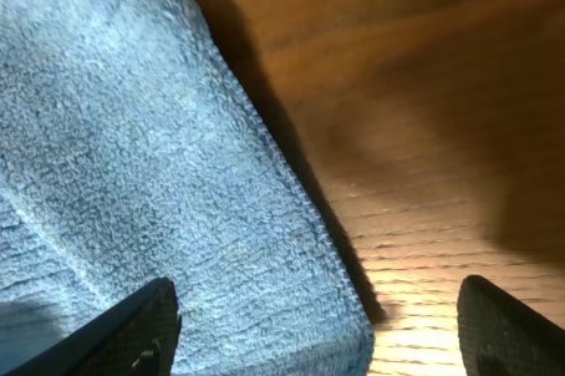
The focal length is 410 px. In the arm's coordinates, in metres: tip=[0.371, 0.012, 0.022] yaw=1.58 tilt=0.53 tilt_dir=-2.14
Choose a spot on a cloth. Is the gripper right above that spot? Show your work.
Cloth: pixel (107, 181)
Going straight down, the gripper lands at: (361, 258)
Gap right in the image ≈ -0.087 m
Gap up in the image ≈ 0.020 m
Image right, in the arm's axes = (cos(yaw), sin(yaw)) = (cos(1.58), sin(1.58)) = (-0.009, 1.000)
Image up, in the arm's axes = (-sin(yaw), cos(yaw)) = (-1.000, -0.009)
Move = gap right × image right + gap up × image up = -0.087 × (-0.009, 1.000) + 0.020 × (-1.000, -0.009) = (-0.019, -0.087) m
New position = tip + move = (0.371, 0.012) + (-0.019, -0.087) = (0.352, -0.075) m
Distance to move = √((-0.019)² + (-0.087)²) = 0.089 m
Lined up (within 0.02 m)? 0.089 ≥ 0.02, so no
